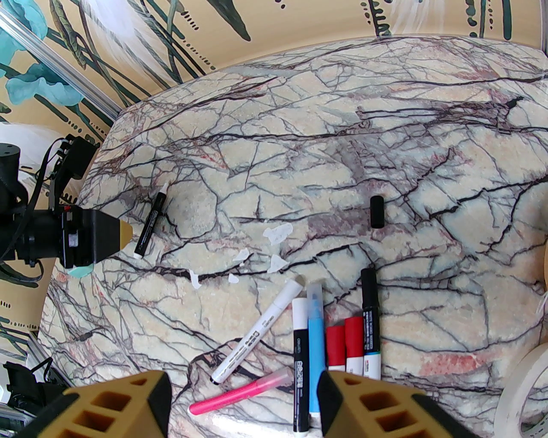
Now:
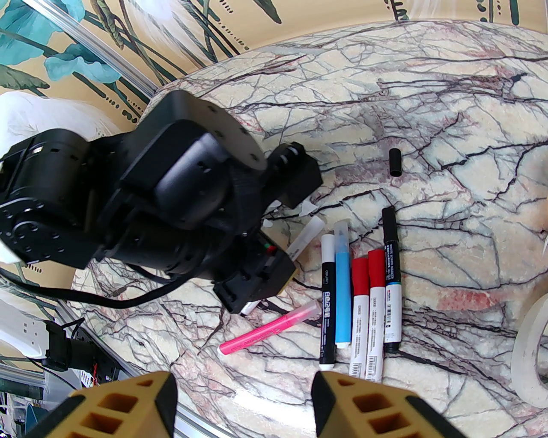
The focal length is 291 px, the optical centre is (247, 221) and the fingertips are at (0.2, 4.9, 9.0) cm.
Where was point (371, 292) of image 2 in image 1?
[347, 362]
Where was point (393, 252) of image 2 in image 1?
[373, 319]
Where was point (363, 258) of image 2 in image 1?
[339, 325]
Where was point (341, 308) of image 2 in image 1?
[314, 377]
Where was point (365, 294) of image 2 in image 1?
[341, 365]
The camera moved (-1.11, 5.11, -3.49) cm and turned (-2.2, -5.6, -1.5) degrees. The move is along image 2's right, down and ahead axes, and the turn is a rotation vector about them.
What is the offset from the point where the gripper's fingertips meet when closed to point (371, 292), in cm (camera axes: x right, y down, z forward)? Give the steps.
In image 1: (347, 362)
Lens distortion: too large to triangulate
Depth ≈ 24.9 cm
Right of the camera ≈ 11.8 cm
Down from the camera ≈ 6.7 cm
From the fingertips = (right, down, depth) - fingertips = (11.8, 6.7, 24.9) - (0.2, 4.9, 9.0) = (11.6, 1.8, 15.9) cm
Is that point where the fingertips would close? no
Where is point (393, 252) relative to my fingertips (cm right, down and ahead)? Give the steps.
In image 1: (373, 319)
Lens distortion: too large to triangulate
Depth ≈ 25.1 cm
Right of the camera ≈ 14.1 cm
Down from the camera ≈ 2.9 cm
From the fingertips = (right, down, depth) - fingertips = (14.1, 2.9, 25.1) - (0.2, 4.9, 9.0) = (13.9, -2.0, 16.1) cm
Is that point where the fingertips would close? no
